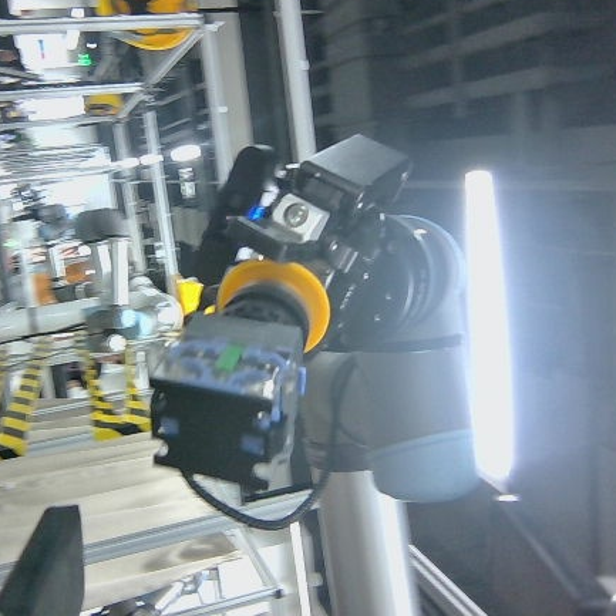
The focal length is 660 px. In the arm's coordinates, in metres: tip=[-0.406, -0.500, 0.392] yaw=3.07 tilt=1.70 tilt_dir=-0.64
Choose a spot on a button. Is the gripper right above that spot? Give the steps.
Button: pixel (231, 386)
Spot straight below the gripper: left of the picture
Error right in the picture ≈ -0.070 m (measured in the arm's xy plane; from this camera angle, the point appears right of the landing spot)
Error up in the picture ≈ 0.031 m
Picture right, in the arm's axes = (cos(yaw), sin(yaw)) = (cos(3.07), sin(3.07)) = (-0.997, 0.072)
Picture up, in the arm's axes = (-sin(yaw), cos(yaw)) = (-0.072, -0.997)
Move = error right * picture right + error up * picture up = -0.070 * (-0.997, 0.072) + 0.031 * (-0.072, -0.997) = (0.068, -0.036) m
Goal = tip + move = (-0.406, -0.500) + (0.068, -0.036) = (-0.338, -0.536) m
Distance to move = sqrt(0.068^2 + (-0.036)^2) = 0.077 m
Lined up (within 0.02 m)? 0.077 >= 0.02, so no
